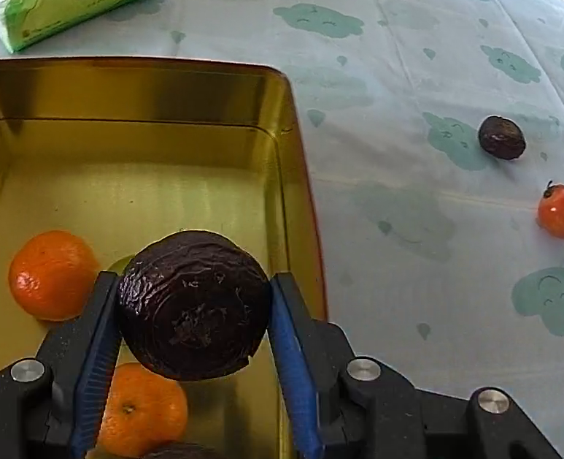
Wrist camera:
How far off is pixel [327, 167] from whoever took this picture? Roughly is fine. Its depth is about 26 cm.
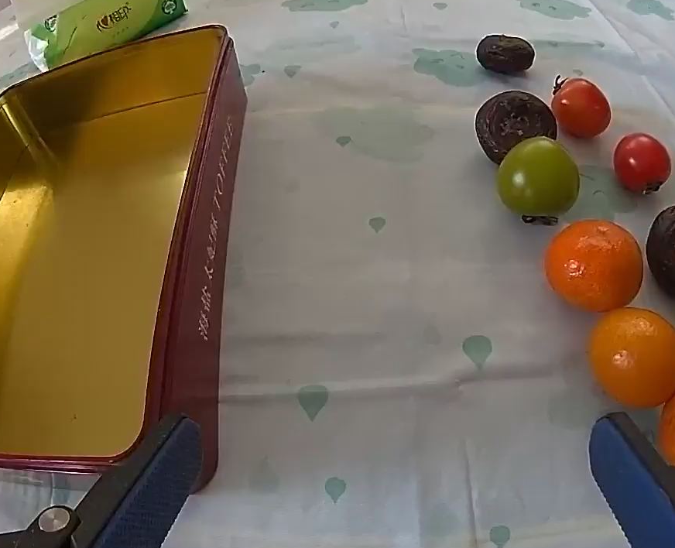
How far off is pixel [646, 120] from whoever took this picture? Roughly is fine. Its depth is about 24 cm.
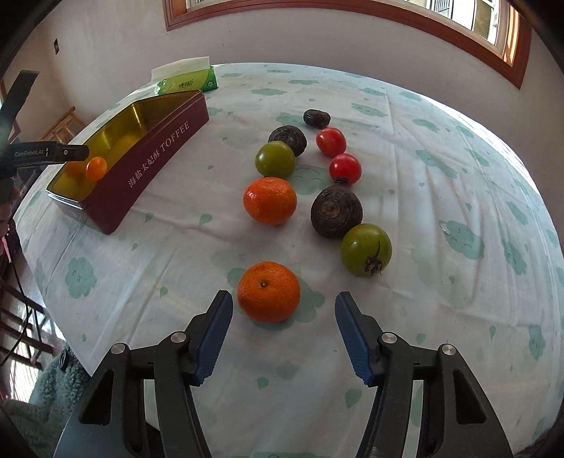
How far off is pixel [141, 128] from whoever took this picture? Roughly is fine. Its depth is about 30 cm.
